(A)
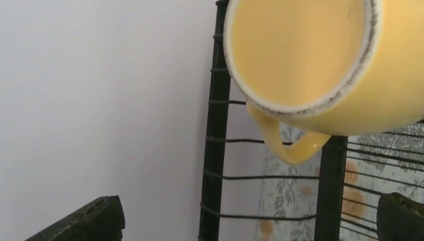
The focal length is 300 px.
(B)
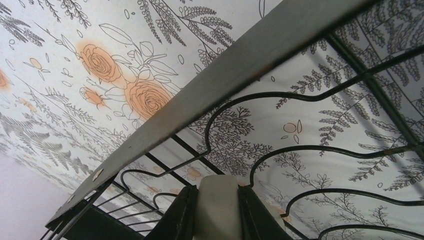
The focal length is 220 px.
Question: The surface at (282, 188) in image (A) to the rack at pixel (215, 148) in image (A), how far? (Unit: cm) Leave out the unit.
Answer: 28.3

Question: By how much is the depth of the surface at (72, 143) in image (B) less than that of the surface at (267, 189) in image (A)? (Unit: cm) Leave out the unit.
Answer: 24.2

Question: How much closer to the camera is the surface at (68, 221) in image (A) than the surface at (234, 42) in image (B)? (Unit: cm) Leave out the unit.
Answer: 2.0

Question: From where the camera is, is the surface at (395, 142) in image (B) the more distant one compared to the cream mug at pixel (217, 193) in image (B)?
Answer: Yes

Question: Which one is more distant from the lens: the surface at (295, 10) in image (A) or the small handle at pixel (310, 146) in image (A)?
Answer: small handle at pixel (310, 146) in image (A)

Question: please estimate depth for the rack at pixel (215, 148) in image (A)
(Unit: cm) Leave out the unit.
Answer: 21.2

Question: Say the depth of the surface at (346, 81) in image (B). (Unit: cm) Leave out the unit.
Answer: 9.4

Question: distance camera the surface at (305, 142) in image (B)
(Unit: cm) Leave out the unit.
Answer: 12.6

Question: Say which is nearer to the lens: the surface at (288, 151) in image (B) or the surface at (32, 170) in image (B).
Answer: surface at (288, 151) in image (B)

